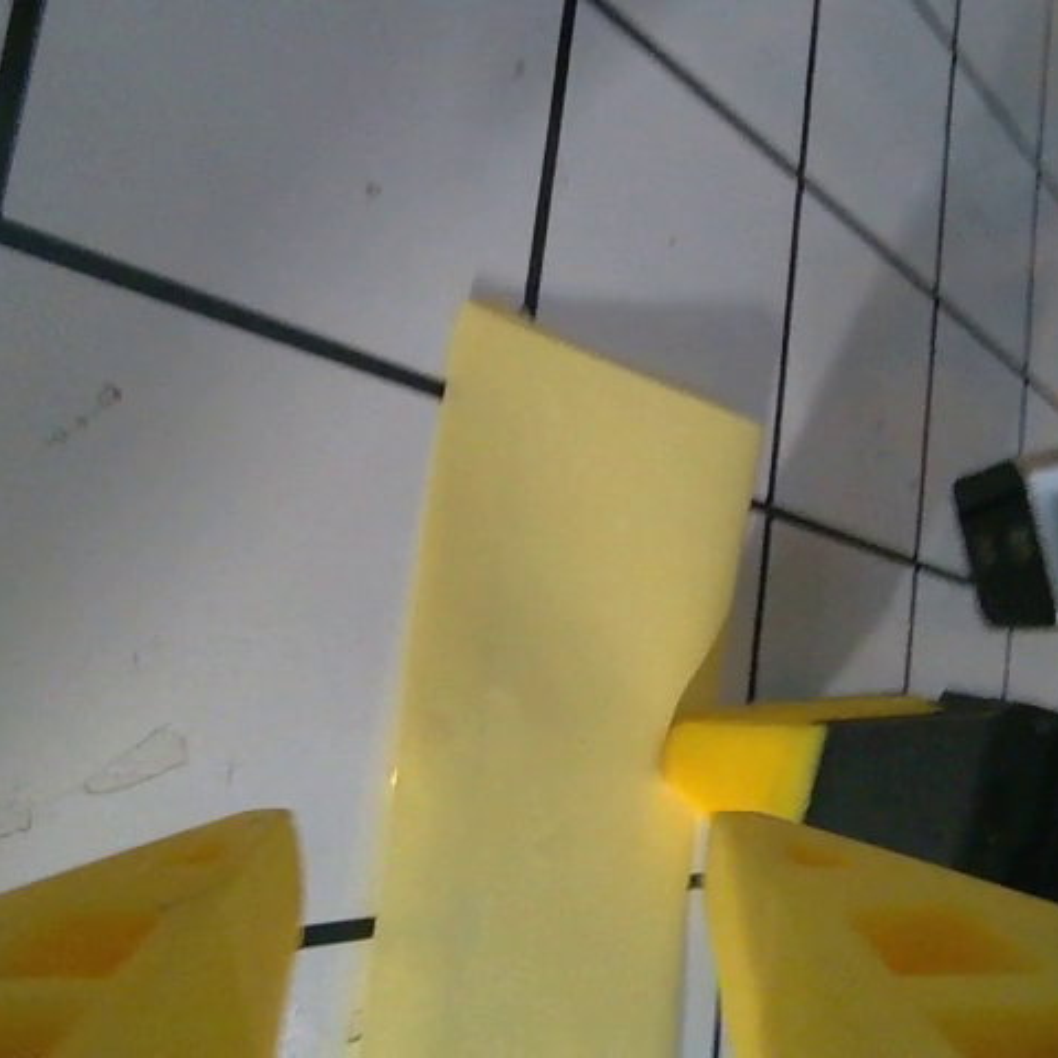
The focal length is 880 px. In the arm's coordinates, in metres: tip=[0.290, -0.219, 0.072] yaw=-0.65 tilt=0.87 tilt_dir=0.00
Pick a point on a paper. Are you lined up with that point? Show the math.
Paper: at (556, 728)
Where the gripper would land, going straight down: (229, 754)
Error right in the picture ≈ 0.075 m
Error up in the picture ≈ -0.006 m, ignoring height (the point only appears above the landing spot because of the viewpoint)
Picture right, in the arm's axes = (cos(yaw), sin(yaw)) = (cos(-0.65), sin(-0.65)) = (0.796, -0.605)
Picture up, in the arm's axes = (-sin(yaw), cos(yaw)) = (0.605, 0.796)
Move = error right × picture right + error up × picture up = 0.075 × (0.796, -0.605) + (-0.006) × (0.605, 0.796) = (0.056, -0.050) m
Target = tip + move = (0.290, -0.219) + (0.056, -0.050) = (0.346, -0.269) m
Distance to move = √(0.056² + (-0.050)²) = 0.075 m
Lined up (within 0.02 m)? 0.075 ≥ 0.02, so no
